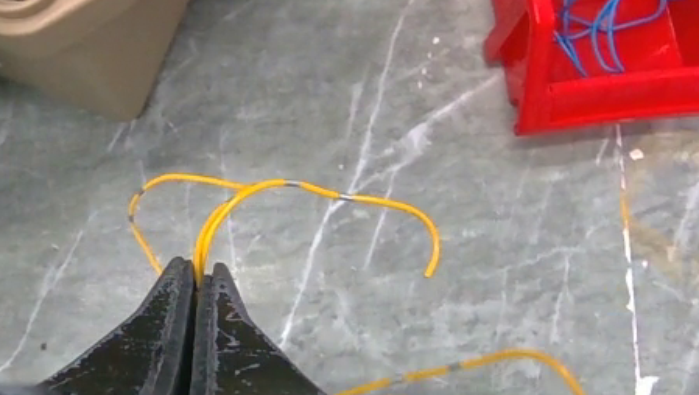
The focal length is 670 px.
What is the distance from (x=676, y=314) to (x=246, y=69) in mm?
270

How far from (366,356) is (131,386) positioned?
301 millimetres

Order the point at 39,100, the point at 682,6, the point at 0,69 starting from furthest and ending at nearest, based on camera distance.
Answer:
the point at 682,6, the point at 39,100, the point at 0,69

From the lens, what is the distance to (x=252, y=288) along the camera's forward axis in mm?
369

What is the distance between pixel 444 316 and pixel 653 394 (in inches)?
4.42

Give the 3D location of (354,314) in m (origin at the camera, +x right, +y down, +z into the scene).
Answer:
(0.001, 0.064, 0.372)

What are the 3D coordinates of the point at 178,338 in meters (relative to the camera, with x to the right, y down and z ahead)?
(-0.025, 0.021, 0.096)

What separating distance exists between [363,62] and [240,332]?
0.32 metres

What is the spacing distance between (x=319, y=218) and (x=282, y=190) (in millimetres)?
26

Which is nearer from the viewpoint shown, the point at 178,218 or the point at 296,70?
the point at 178,218

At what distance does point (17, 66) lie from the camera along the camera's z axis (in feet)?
1.04

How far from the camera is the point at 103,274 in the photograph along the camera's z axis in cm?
36.2

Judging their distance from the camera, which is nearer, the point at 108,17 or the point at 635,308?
the point at 108,17

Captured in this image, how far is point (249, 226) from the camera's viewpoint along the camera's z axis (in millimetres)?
376

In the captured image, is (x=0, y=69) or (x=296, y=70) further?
(x=296, y=70)

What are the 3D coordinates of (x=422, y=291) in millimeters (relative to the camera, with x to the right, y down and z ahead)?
(38, 51, 378)

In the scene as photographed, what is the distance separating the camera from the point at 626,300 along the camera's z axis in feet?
1.27

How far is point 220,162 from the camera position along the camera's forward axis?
0.38 metres

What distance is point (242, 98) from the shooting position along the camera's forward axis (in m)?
0.39

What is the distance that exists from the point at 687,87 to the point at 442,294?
6.34 inches

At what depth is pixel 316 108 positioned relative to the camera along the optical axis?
15.50 inches

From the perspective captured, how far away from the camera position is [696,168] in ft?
1.34

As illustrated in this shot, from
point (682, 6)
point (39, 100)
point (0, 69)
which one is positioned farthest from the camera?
point (682, 6)
